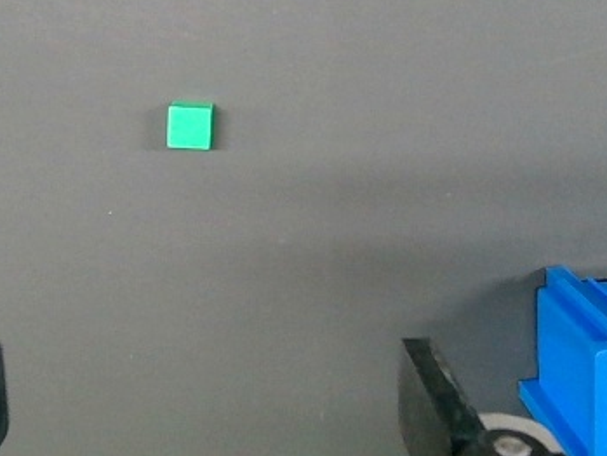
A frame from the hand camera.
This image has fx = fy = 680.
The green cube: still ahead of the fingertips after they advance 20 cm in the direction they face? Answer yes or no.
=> Yes
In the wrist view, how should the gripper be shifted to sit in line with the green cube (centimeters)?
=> Correction is 3.9 cm to the left and 3.9 cm up.
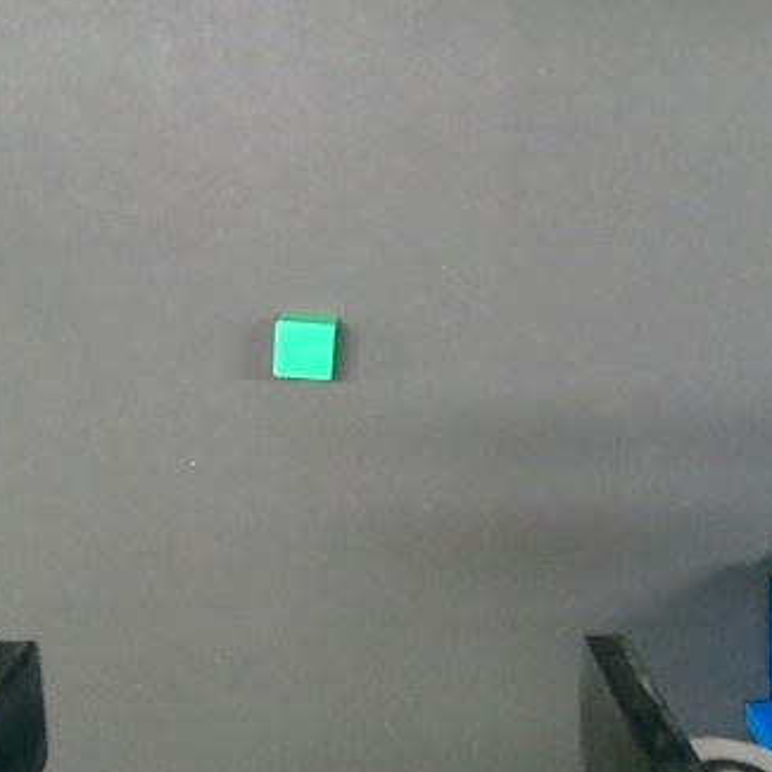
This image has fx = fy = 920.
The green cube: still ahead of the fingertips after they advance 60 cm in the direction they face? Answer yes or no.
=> No
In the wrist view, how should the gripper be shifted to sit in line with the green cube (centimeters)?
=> Correction is 3.3 cm to the left and 3.6 cm up.
